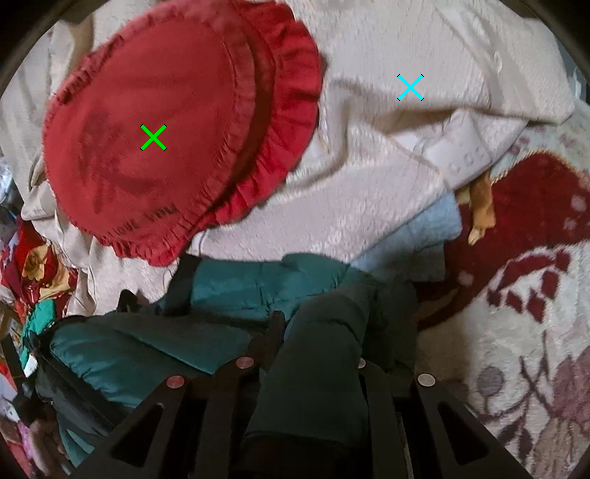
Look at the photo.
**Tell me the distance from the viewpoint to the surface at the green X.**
14.6 centimeters.

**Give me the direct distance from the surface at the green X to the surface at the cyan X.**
23.2 centimeters.

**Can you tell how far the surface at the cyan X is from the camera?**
14.1 centimeters.

